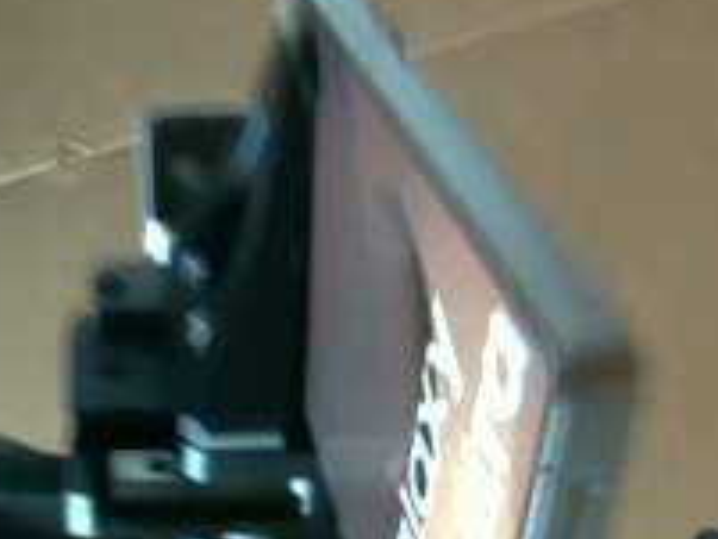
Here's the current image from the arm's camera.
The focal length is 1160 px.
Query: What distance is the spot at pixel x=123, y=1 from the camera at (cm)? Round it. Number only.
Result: 73
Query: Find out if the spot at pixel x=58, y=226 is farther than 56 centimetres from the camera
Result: Yes.
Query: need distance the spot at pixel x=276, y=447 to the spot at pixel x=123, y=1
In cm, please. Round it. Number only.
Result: 57
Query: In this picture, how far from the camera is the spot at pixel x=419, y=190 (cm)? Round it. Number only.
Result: 15
